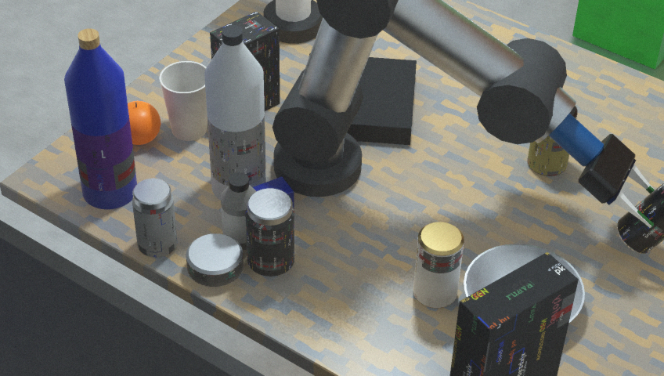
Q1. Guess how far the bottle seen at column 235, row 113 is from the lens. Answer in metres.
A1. 1.93 m.

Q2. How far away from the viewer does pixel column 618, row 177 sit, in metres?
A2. 1.91 m.

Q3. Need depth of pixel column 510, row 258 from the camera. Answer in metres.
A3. 1.96 m.

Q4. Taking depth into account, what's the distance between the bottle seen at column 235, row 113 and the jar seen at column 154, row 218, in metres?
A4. 0.20 m.

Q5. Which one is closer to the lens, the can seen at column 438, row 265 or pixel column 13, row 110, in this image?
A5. The can seen at column 438, row 265.

